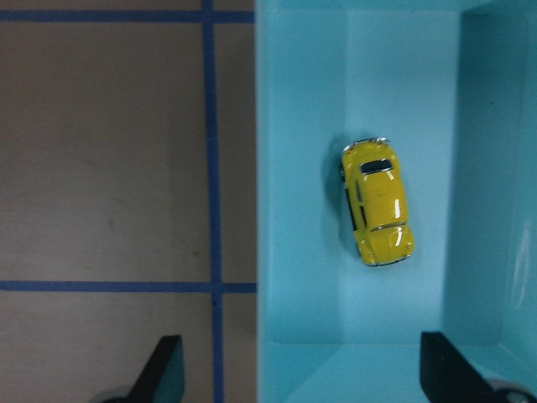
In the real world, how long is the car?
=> approximately 0.106 m
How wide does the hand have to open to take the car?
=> approximately 0.044 m
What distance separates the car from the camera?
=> approximately 0.311 m
